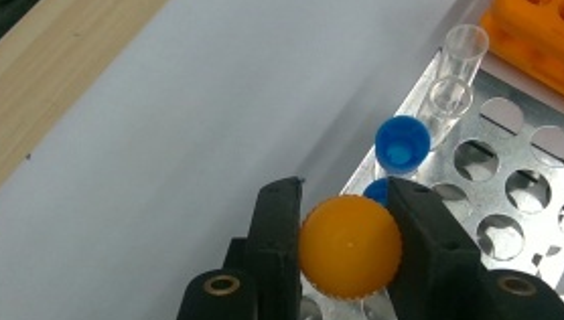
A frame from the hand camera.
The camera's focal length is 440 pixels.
Point (356,240) has a depth from the camera of 85 mm.
In the comparison between point (439,108) and point (96,219), the closer to the camera is point (439,108).
Relative to the camera, point (39,43) sits at a depth of 327 mm.
A straight line from point (96,219) to point (39,43) would be 154 mm long.
